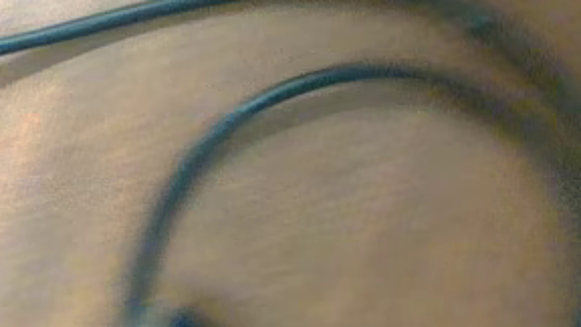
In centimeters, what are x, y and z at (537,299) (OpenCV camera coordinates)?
(7.8, 4.5, 22.6)

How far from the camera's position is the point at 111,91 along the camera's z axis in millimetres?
213

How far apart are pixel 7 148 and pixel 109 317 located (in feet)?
0.221

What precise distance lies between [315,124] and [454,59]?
4.8cm

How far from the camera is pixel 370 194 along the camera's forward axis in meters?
0.221

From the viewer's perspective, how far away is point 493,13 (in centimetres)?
22.5

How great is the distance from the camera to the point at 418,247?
0.222 meters

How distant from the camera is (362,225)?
221mm

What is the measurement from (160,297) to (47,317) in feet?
0.131

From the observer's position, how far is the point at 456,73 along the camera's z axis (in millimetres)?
224

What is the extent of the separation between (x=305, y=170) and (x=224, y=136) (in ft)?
0.094

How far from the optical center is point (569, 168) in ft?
0.743

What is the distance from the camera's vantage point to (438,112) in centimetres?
22.3

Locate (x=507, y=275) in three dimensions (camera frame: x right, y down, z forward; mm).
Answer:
(69, 37, 225)

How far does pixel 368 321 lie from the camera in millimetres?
221

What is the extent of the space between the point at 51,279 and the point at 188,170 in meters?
0.060

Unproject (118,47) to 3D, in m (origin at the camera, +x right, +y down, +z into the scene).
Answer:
(-0.057, -0.038, 0.213)

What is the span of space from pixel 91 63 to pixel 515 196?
144 mm
